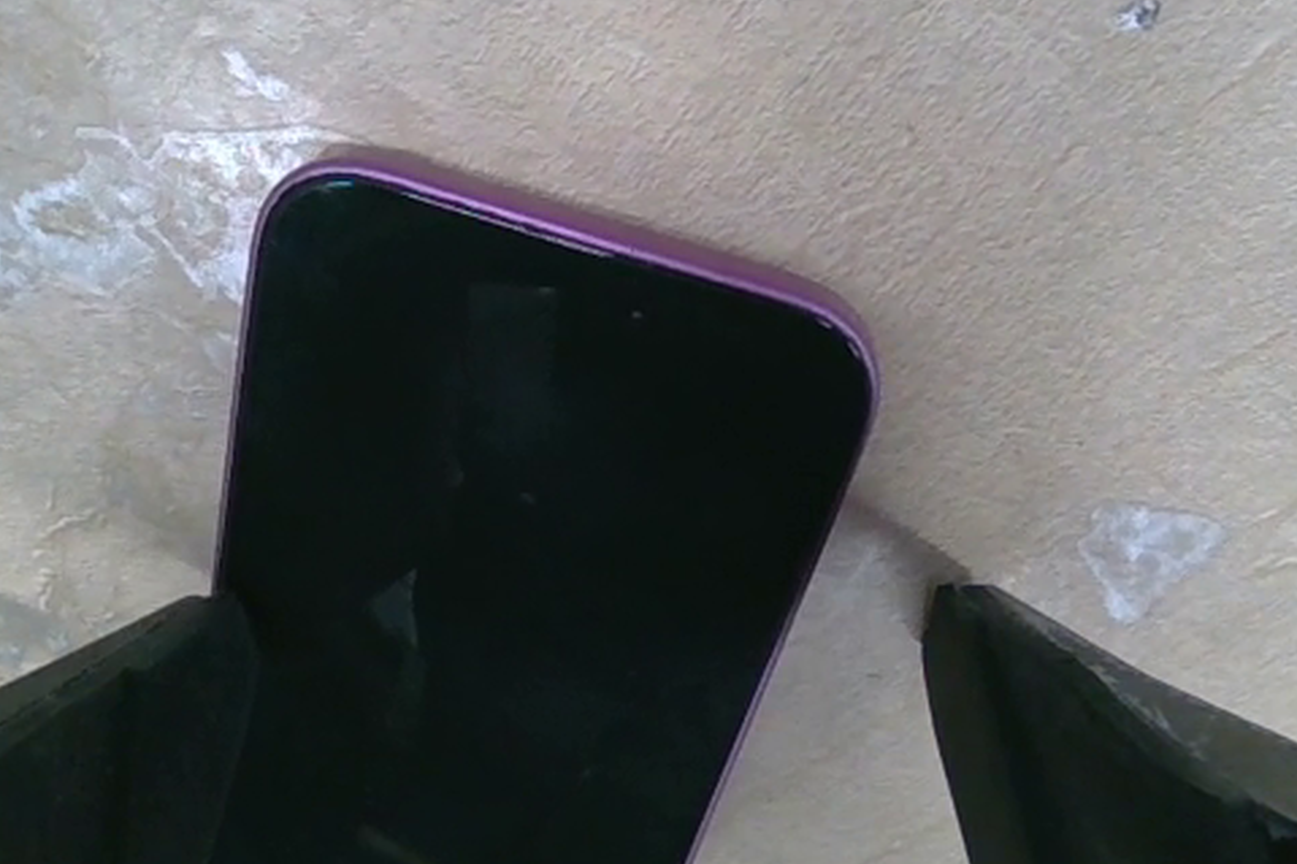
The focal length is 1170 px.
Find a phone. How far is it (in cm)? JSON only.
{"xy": [561, 404], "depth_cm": 13.1}
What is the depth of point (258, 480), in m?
0.140
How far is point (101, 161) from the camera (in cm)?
13.2
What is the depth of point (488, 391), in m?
0.131
